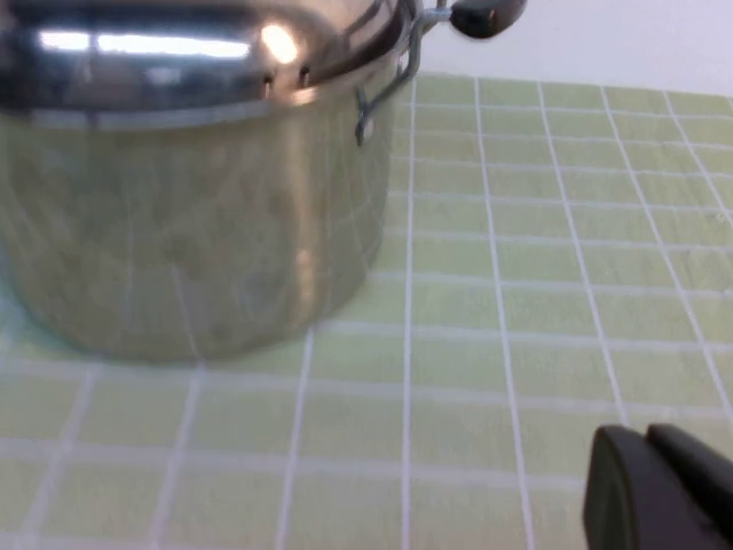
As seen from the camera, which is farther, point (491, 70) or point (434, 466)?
point (491, 70)

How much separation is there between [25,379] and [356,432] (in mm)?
150

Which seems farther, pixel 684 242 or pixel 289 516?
pixel 684 242

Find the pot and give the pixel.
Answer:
[184, 219]

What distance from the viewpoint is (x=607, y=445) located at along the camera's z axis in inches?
4.28

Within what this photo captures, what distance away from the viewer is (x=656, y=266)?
1.273 feet

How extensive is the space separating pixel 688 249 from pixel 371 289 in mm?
186

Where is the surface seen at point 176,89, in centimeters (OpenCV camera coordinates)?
(-6.2, -6.7, 23.3)

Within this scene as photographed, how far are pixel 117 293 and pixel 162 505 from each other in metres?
0.087

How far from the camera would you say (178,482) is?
28.1 centimetres

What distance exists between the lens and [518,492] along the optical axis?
284 millimetres

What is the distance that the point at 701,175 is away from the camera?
453 mm

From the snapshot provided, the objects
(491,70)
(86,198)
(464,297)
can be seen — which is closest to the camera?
(86,198)

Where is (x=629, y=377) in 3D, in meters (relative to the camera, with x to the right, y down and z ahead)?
(0.125, 0.041, 0.330)

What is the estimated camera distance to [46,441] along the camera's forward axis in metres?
0.292

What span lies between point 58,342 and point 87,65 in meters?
0.148

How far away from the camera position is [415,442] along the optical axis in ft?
0.981

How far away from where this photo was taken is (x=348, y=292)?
13.92 inches
